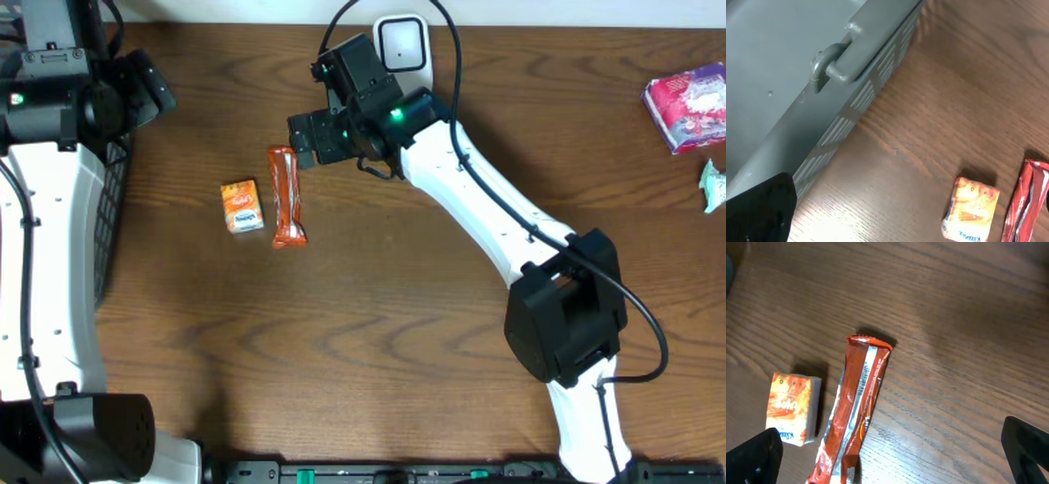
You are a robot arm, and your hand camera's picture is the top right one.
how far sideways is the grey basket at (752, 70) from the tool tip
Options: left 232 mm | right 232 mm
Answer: left 232 mm
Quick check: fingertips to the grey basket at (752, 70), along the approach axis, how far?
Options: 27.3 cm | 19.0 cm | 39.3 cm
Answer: 27.3 cm
